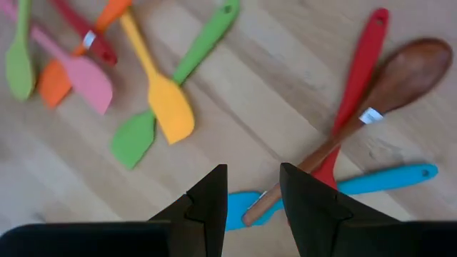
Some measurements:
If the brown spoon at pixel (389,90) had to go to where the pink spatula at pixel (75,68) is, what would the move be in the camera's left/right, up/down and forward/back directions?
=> 280 millimeters to the left; 34 millimeters up; 61 millimeters forward.
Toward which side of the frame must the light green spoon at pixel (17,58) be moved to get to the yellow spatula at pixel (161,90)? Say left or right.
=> Right.
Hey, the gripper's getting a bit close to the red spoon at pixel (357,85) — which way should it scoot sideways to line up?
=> Right.
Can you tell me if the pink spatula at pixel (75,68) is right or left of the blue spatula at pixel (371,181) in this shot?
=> Left.
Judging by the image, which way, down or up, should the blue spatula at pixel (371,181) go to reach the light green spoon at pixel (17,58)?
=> Up.
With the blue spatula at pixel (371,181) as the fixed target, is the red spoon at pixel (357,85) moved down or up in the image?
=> Down.
